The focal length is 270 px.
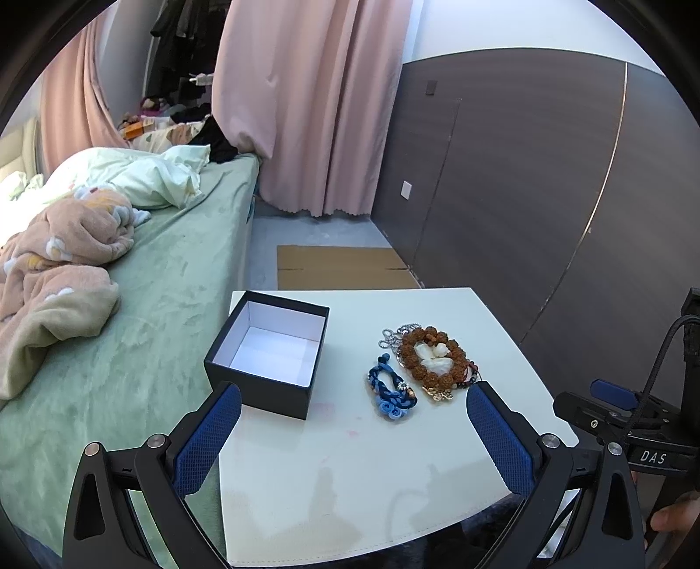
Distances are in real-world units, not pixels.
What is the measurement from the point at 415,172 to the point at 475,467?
1367mm

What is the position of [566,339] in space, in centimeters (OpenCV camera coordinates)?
(58.6, 9.5, 55.9)

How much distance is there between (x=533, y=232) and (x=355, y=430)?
0.760 m

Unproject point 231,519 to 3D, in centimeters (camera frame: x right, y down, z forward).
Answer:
(-10.2, 18.2, 15.6)

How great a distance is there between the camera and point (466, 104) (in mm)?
817

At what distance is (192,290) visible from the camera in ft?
1.219

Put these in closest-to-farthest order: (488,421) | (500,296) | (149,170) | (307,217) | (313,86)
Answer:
(488,421)
(149,170)
(500,296)
(313,86)
(307,217)

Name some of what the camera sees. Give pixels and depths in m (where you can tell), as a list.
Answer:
- blue braided bracelet (390, 388)
- open black cardboard box (269, 350): 0.311 m
- brown chunky bead bracelet (431, 357)

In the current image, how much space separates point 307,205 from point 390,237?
572 millimetres

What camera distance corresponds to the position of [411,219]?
1358mm

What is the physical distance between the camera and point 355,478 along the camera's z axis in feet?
0.696

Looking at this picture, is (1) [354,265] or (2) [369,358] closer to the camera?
(2) [369,358]

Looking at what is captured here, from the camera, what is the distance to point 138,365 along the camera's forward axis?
9.64 inches

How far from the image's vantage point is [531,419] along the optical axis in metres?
0.278

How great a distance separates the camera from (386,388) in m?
0.287

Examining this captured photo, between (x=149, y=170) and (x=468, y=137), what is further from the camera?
(x=468, y=137)

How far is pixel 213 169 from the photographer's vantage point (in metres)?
0.971

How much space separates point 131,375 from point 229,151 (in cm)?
126.5
